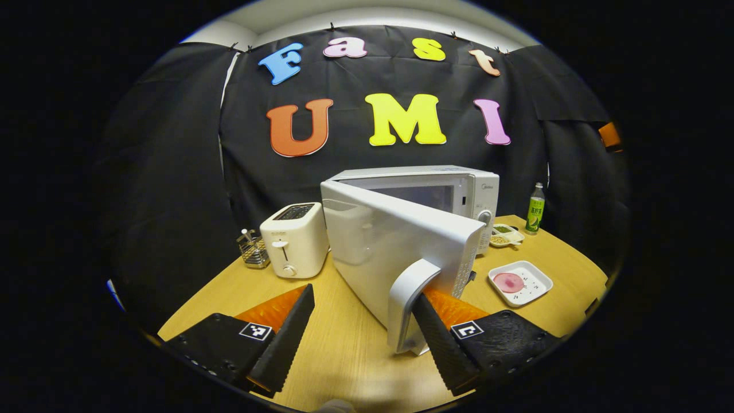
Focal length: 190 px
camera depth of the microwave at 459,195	36.2 centimetres
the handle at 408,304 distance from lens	11.2 centimetres
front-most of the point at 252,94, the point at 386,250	the point at 386,250
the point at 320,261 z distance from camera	40.0 centimetres
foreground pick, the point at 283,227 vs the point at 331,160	the point at 283,227
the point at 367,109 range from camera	64.6 centimetres
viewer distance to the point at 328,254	48.1 centimetres
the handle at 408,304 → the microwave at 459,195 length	32.4 centimetres
